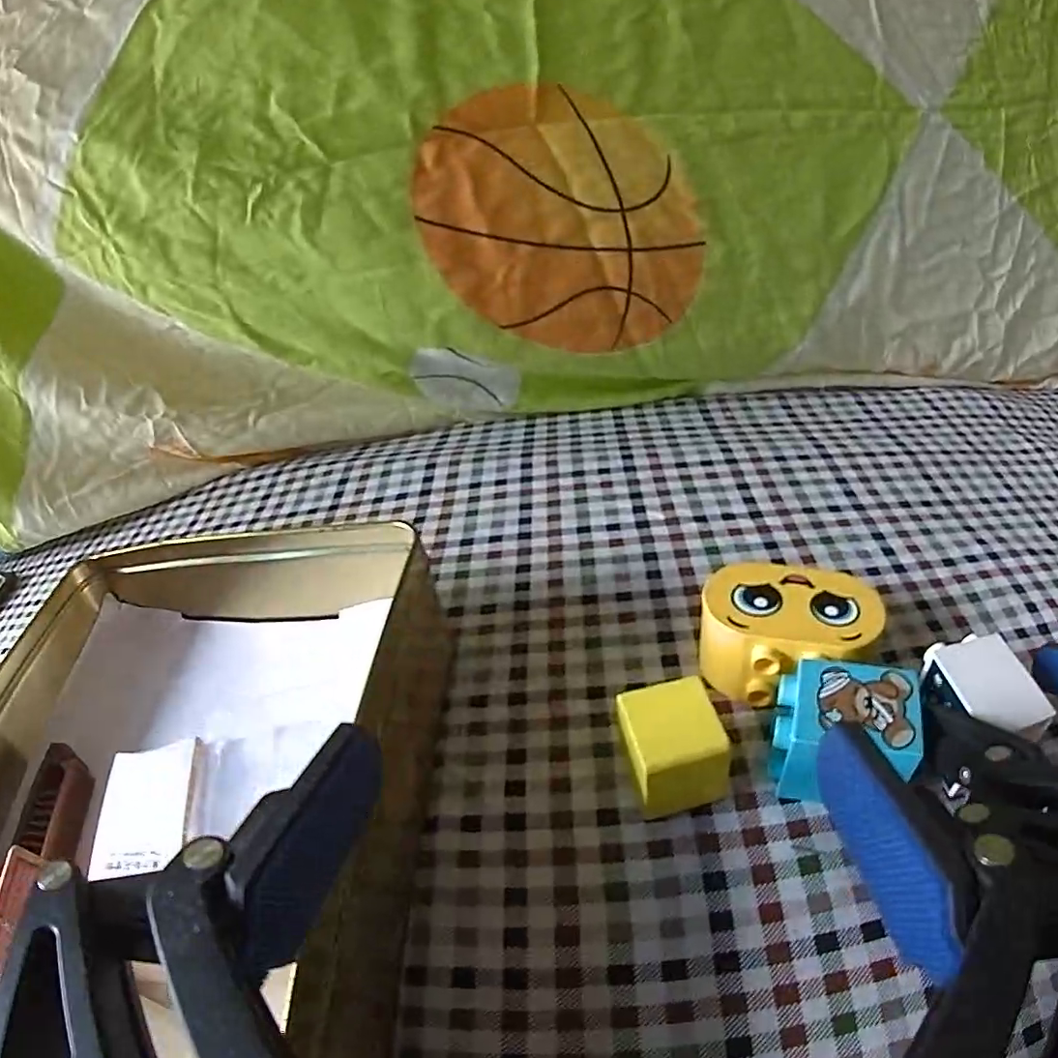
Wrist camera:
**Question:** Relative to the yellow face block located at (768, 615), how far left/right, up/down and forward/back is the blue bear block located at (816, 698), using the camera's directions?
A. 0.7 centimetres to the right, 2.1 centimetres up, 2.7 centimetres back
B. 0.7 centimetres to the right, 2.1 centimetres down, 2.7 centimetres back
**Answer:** B

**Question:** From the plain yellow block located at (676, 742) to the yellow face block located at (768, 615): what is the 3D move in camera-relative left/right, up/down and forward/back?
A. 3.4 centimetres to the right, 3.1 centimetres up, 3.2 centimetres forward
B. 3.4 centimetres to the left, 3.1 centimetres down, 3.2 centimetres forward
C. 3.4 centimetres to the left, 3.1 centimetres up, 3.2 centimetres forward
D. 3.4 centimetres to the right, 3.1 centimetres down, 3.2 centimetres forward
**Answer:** A

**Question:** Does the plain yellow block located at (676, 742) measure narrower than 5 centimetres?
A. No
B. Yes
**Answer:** B

